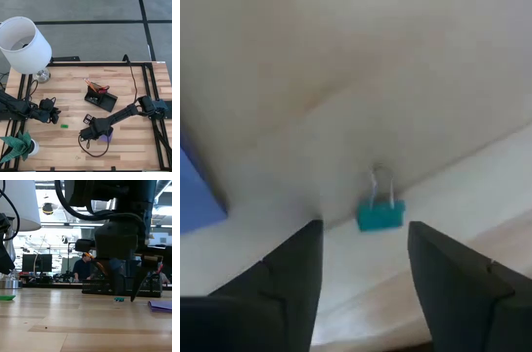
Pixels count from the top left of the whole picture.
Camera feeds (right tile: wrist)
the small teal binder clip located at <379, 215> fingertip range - 0.7 cm
